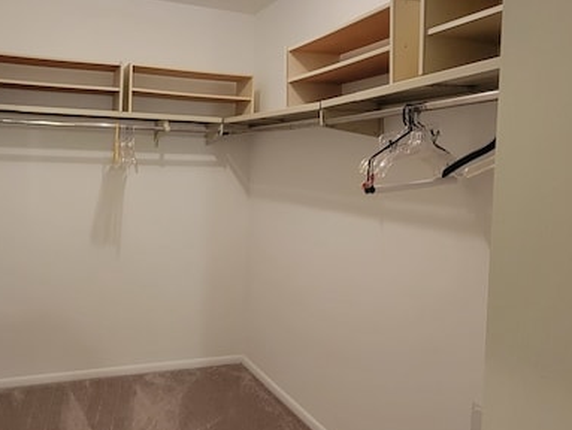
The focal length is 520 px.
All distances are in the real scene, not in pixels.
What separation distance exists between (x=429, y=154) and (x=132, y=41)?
2.20 m

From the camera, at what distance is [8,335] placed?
10.3 ft

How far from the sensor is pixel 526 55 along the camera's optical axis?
26.9 inches

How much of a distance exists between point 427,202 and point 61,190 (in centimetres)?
224

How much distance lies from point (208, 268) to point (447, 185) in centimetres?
205

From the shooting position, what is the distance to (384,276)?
248 cm

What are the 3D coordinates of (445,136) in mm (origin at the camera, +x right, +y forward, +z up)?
(619, 2152, 313)

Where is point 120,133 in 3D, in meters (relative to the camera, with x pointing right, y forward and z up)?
(-1.07, 3.25, 0.52)

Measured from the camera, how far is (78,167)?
3240 millimetres

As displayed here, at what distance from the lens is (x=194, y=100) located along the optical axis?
11.3ft

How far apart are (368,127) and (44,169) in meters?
2.02

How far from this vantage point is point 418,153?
2.16 meters

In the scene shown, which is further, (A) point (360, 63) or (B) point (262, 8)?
(B) point (262, 8)

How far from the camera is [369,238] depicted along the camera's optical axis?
2565 millimetres

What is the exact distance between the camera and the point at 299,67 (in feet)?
8.96

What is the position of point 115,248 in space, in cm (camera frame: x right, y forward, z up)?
(-114, 340, -23)

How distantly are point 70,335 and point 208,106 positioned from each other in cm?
179

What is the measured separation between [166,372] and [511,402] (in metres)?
3.21

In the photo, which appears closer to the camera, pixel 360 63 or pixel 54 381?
pixel 360 63

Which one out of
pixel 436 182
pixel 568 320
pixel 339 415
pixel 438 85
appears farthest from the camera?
pixel 339 415

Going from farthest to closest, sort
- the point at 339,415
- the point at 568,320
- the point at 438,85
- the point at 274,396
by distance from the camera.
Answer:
the point at 274,396
the point at 339,415
the point at 438,85
the point at 568,320

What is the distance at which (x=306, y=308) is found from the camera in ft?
10.2

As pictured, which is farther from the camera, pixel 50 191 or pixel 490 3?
pixel 50 191
